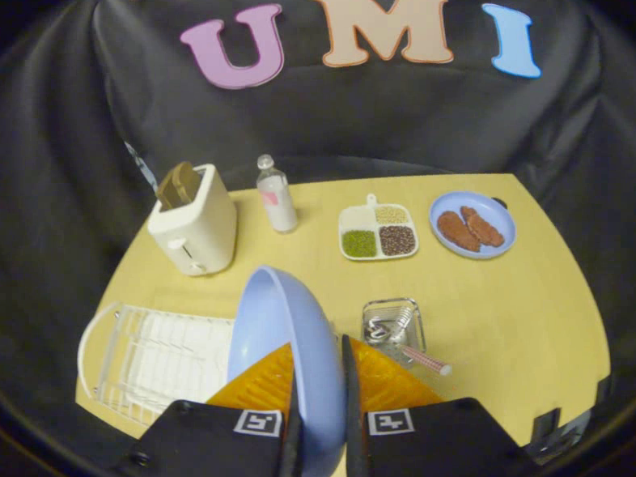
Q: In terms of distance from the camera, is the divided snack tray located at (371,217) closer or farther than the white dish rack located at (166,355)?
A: farther
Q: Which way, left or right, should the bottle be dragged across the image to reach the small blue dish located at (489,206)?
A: right
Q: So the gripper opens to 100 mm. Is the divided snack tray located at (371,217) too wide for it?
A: Yes.
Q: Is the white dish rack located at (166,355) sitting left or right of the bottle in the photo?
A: left
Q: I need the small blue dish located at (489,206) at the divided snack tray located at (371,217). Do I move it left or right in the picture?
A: left
